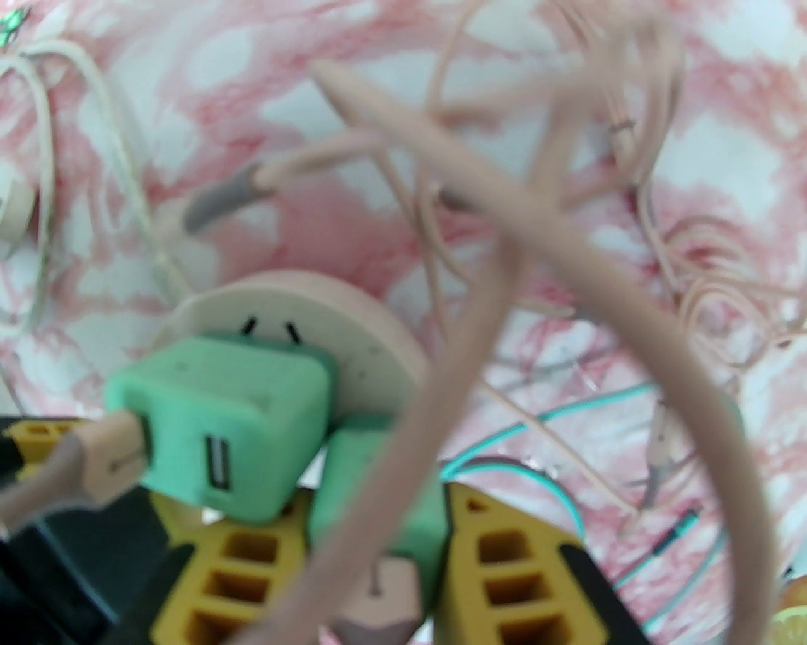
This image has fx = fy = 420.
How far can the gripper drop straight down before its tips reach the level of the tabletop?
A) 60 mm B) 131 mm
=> A
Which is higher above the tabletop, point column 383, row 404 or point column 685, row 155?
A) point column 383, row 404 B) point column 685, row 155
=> A
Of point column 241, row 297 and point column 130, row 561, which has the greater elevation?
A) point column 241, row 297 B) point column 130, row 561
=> B
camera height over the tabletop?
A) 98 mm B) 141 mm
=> B
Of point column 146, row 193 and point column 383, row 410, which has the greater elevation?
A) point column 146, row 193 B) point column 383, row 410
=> B
